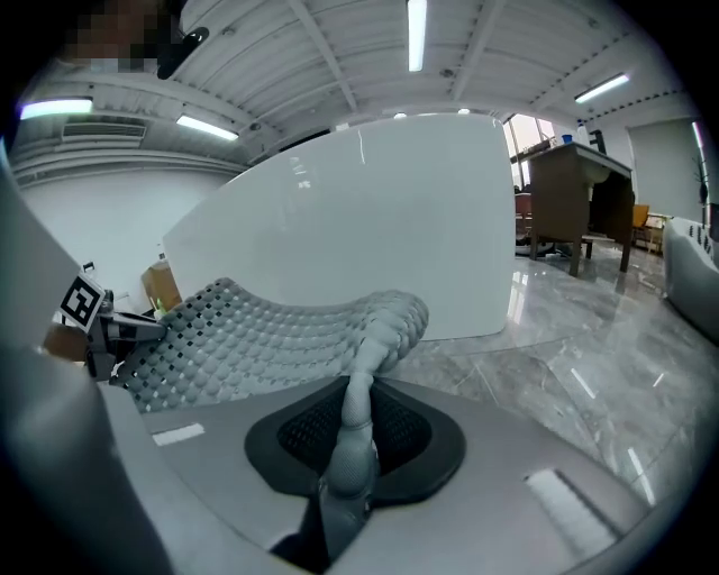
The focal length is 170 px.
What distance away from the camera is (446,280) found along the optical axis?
0.375m

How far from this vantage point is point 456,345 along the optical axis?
0.402m

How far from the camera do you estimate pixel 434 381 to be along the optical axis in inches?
12.45

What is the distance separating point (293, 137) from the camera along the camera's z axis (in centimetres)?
266.0

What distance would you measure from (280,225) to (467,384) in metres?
0.569

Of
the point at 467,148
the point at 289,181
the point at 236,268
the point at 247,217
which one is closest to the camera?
the point at 467,148

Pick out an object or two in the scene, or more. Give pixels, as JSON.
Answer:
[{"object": "desk", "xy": [575, 173]}]

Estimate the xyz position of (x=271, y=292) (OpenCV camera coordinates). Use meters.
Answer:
(-0.270, 0.009, 0.486)

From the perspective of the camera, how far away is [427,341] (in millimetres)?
439

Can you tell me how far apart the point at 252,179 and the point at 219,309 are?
34.9 cm

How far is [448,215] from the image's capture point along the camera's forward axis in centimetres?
32.4

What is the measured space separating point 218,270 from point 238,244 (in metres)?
0.160

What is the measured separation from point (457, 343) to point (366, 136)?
544mm

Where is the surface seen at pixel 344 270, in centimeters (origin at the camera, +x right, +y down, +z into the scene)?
(-3.8, -4.8, 41.4)

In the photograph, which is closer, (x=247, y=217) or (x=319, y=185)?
(x=319, y=185)

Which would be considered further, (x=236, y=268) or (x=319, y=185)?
(x=236, y=268)

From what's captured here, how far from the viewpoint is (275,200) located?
1.248 feet

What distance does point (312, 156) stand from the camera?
0.326m
